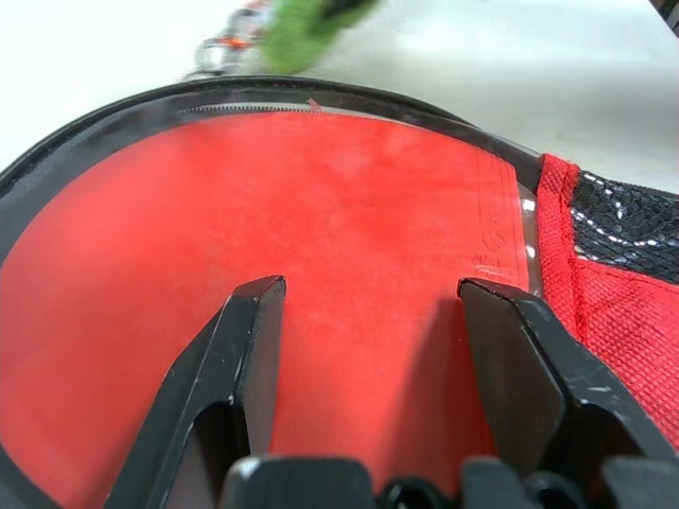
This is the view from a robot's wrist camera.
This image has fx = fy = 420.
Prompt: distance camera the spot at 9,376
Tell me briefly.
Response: Seen from the camera, the spot at 9,376 lies at a depth of 3.5 inches.

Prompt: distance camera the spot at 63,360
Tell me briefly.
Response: Seen from the camera, the spot at 63,360 lies at a depth of 3.7 inches.

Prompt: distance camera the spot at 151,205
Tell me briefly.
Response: Seen from the camera, the spot at 151,205 lies at a depth of 5.1 inches.

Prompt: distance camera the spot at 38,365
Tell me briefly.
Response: Seen from the camera, the spot at 38,365 lies at a depth of 3.6 inches.

